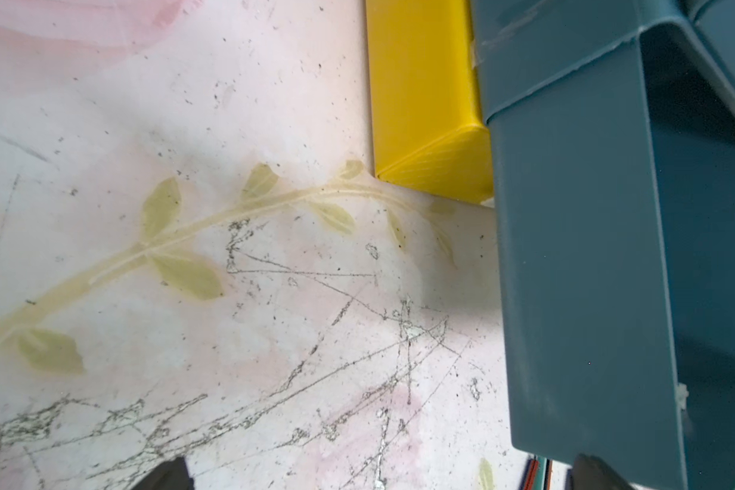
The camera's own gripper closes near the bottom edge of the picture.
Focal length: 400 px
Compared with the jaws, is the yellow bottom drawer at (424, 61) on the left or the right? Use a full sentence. With respect to the fingers, the yellow bottom drawer at (424, 61) is located on the right.
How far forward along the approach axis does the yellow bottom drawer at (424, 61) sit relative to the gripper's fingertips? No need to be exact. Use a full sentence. The gripper's remaining advance to be level with the yellow bottom drawer at (424, 61) is 16 centimetres.
